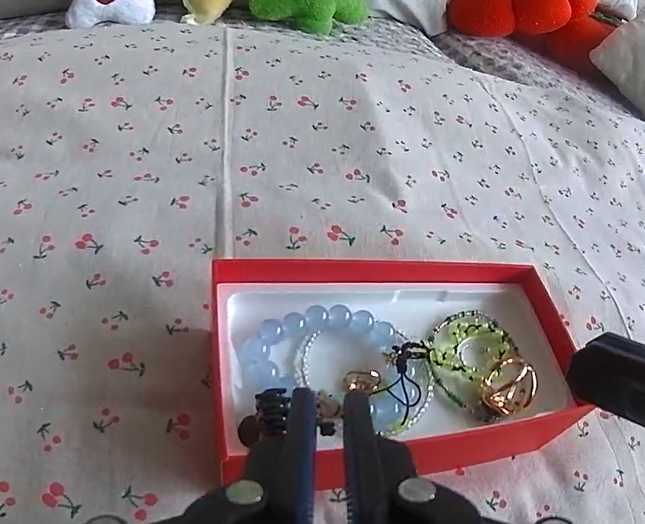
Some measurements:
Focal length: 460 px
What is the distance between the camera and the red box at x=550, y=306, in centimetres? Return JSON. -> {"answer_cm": 22.3}
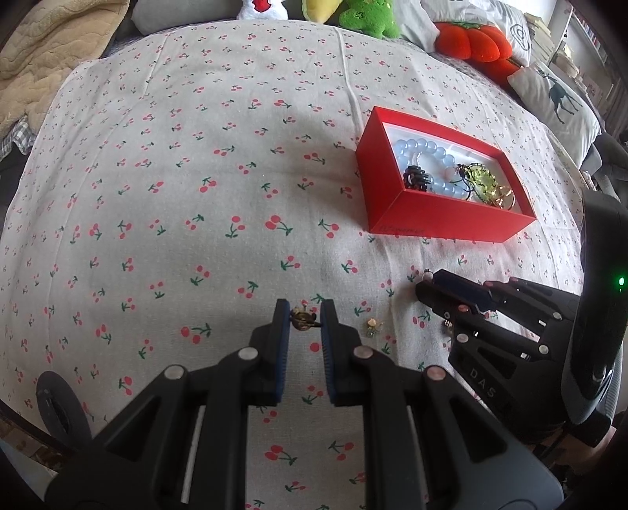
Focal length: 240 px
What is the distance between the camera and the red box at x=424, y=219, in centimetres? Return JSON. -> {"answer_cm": 16.1}
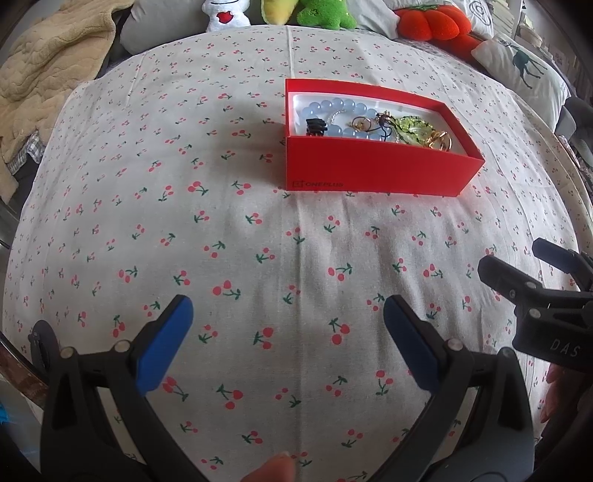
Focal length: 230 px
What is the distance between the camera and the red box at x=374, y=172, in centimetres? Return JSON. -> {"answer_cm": 16.0}
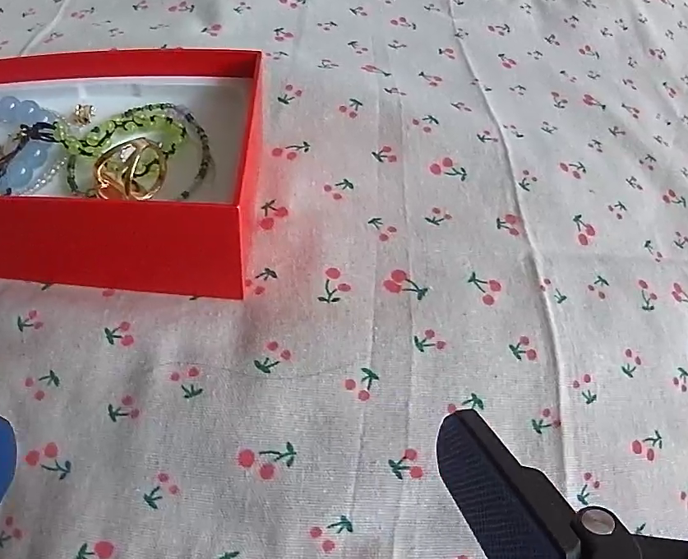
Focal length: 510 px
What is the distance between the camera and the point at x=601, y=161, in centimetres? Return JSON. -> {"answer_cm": 26.8}
